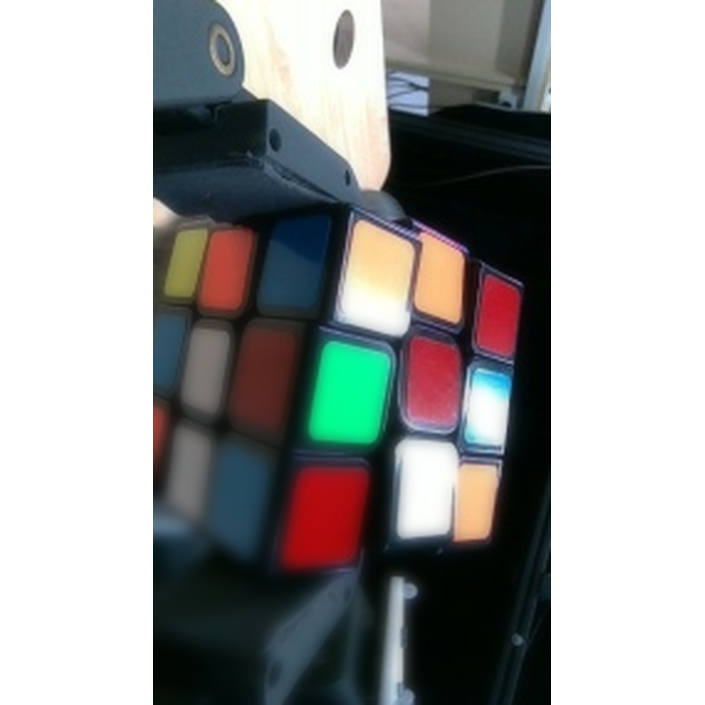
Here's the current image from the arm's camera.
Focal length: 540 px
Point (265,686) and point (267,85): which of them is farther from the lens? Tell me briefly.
When point (265,686) and point (267,85) are compared by camera distance, the farther is point (267,85).
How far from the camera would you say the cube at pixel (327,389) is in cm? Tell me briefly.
The camera sees the cube at pixel (327,389) at a depth of 8.6 cm.
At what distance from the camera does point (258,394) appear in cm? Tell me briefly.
From where the picture was taken, point (258,394) is about 9.0 cm away.
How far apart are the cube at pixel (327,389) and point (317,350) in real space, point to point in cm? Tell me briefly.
The cube at pixel (327,389) and point (317,350) sit about 0.7 cm from each other.
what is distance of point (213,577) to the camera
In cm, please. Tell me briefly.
Point (213,577) lies at roughly 9.0 cm from the camera.
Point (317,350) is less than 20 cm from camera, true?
yes
